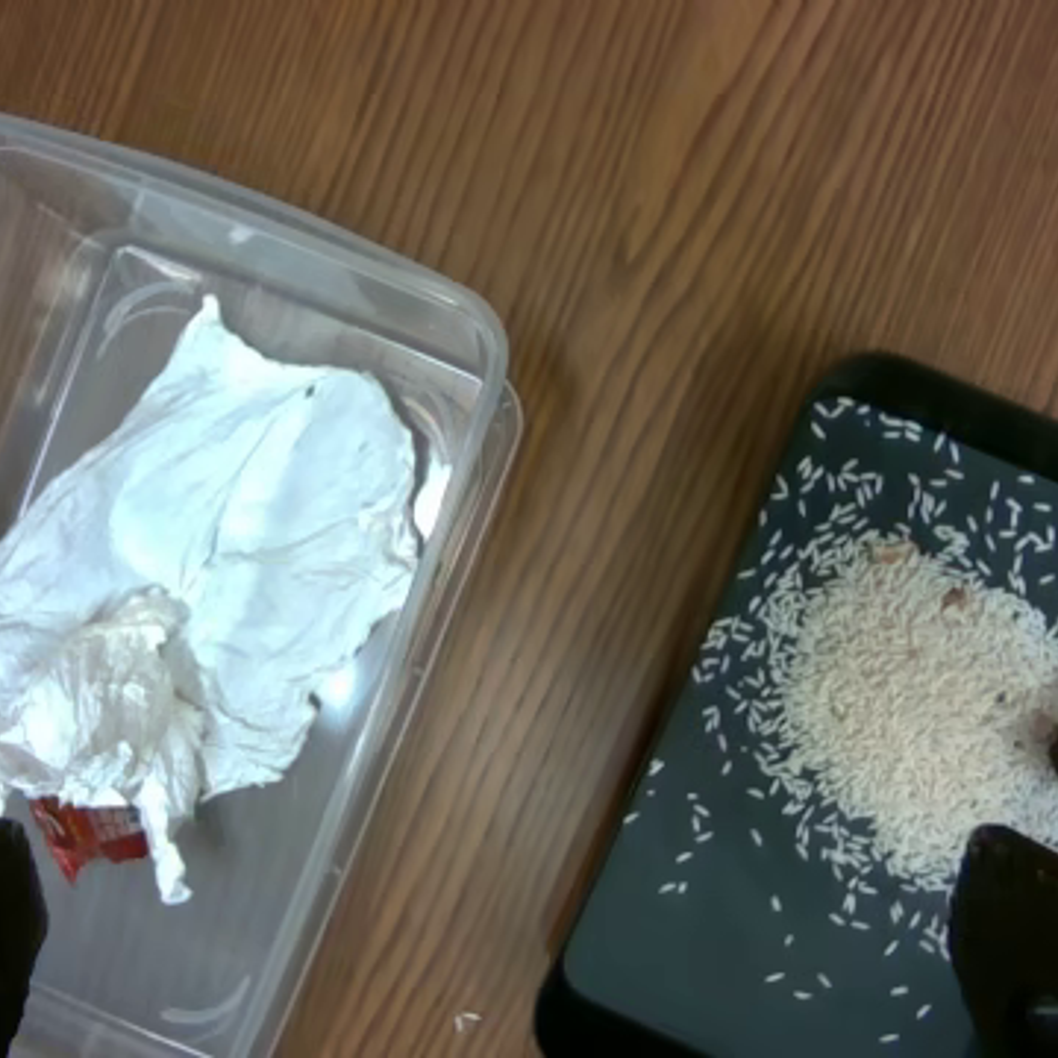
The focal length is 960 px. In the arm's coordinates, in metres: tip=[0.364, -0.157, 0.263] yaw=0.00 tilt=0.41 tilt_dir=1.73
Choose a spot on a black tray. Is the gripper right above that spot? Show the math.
Black tray: pixel (659, 985)
Going straight down, the gripper lands at: (543, 600)
Gap right in the picture ≈ 0.047 m
Gap up in the picture ≈ -0.147 m
Picture right, in the arm's axes = (cos(yaw), sin(yaw)) = (cos(0.00), sin(0.00)) = (1.000, 0.000)
Picture up, in the arm's axes = (-sin(yaw), cos(yaw)) = (0.000, 1.000)
Move = gap right × picture right + gap up × picture up = 0.047 × (1.000, 0.000) + (-0.147) × (0.000, 1.000) = (0.047, -0.147) m
New position = tip + move = (0.364, -0.157) + (0.047, -0.147) = (0.411, -0.304) m
Length of the move = √(0.047² + (-0.147)²) = 0.154 m
Lined up (within 0.02 m)? 0.154 ≥ 0.02, so no
